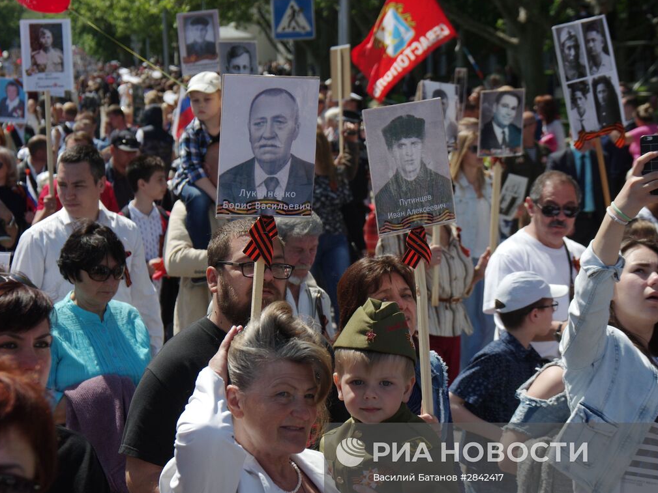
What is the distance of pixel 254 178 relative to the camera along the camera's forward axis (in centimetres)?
408

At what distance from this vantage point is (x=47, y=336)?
3.04 metres

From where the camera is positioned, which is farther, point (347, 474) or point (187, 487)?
point (347, 474)

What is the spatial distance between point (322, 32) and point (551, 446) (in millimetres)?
39044

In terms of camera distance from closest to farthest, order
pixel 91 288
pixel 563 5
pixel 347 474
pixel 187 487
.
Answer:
1. pixel 187 487
2. pixel 347 474
3. pixel 91 288
4. pixel 563 5

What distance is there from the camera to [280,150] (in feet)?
13.5

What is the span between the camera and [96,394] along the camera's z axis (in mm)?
3968

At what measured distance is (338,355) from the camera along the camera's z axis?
3.34 meters

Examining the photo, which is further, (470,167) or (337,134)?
(337,134)

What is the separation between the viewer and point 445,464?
3.24 meters

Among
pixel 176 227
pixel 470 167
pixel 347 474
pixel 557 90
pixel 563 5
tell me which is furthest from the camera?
pixel 557 90

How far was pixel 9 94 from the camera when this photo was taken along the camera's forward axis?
13.7 m

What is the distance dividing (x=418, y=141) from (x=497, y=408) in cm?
116

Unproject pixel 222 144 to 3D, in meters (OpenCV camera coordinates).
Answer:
(-0.40, -0.38, 4.06)

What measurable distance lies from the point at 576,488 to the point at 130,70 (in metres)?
48.3

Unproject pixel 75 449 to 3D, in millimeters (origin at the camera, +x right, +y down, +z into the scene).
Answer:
(-644, 516, 2725)

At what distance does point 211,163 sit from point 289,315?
12.9ft

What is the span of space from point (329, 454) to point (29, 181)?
297 inches

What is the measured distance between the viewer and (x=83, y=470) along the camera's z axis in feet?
8.87

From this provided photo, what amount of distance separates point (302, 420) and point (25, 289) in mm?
889

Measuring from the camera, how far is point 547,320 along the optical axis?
4687mm

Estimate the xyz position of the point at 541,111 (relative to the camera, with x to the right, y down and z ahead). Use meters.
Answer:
(2.61, -1.66, 13.28)
